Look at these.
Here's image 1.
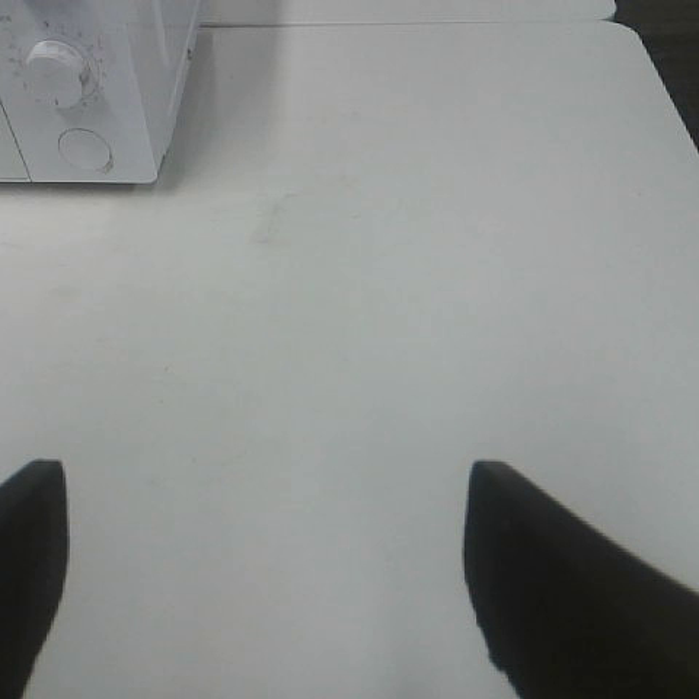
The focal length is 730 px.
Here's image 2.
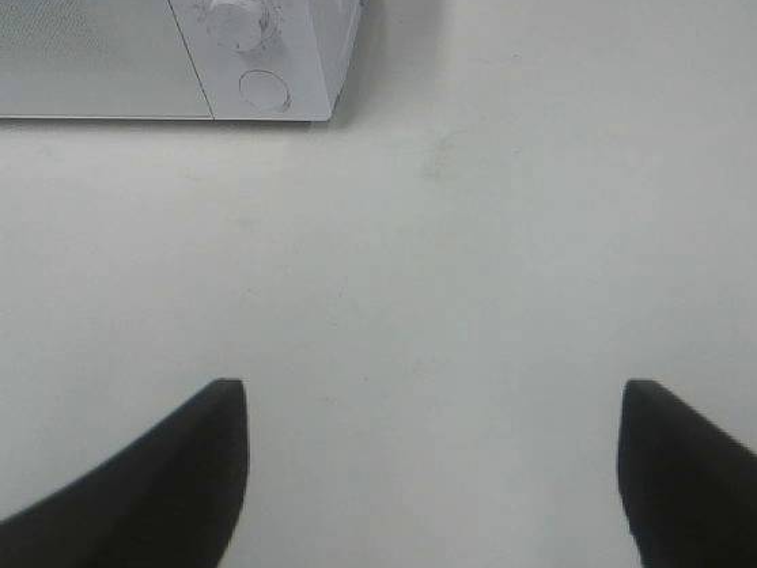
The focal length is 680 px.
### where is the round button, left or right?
left

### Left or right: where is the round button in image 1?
left

